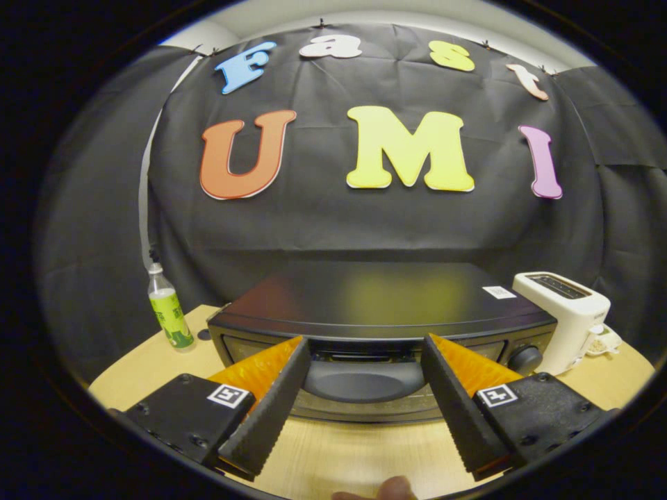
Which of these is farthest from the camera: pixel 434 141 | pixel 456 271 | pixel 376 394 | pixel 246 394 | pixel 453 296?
pixel 434 141

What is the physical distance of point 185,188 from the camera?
57.2 cm

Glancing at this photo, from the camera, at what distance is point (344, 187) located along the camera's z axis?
1.766 feet

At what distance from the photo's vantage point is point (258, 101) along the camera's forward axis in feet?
1.768

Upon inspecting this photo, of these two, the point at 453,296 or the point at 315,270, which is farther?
the point at 315,270

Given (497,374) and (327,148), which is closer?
(497,374)

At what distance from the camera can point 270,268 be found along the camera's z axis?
0.575 metres

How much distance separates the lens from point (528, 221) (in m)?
0.467

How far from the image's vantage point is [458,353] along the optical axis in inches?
3.97

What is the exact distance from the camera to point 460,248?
0.507 m

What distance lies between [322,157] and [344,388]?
56.9 centimetres

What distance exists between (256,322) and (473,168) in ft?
2.091

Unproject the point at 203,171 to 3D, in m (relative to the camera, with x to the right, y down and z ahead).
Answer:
(-0.418, -0.274, 0.567)

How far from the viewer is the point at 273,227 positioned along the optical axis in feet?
1.849

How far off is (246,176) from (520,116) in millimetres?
948

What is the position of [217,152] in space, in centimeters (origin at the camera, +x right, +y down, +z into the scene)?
(-37.6, -34.2, 55.9)

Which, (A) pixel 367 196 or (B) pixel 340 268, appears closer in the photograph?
(B) pixel 340 268

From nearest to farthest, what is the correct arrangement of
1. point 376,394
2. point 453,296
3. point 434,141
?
point 376,394
point 453,296
point 434,141

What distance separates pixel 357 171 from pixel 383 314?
1.490 feet

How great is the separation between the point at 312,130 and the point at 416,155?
0.296 metres

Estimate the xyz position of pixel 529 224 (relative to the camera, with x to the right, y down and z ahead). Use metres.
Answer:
(0.572, -0.092, 0.468)

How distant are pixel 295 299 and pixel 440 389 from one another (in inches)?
6.73

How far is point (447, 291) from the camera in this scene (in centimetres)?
22.0
